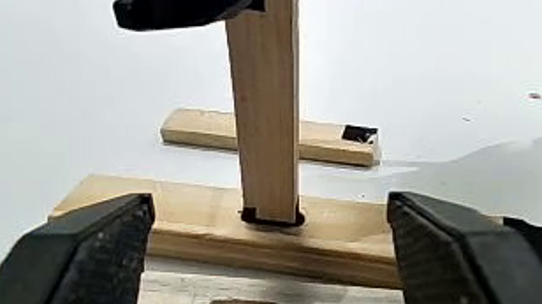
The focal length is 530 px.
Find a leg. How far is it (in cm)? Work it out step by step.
Pixel: (259, 36)
Opposite edges: (235, 97), (297, 97)
Size in the image = 297 - 235 = 62 px
Real size ≈ 2.4 cm
Distance from the camera = focal length × real size / size in the image = 530 × 2.4 / 62 = 20.5 cm
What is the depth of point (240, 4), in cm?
11.7
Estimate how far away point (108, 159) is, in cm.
32.7
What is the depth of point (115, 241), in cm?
8.2
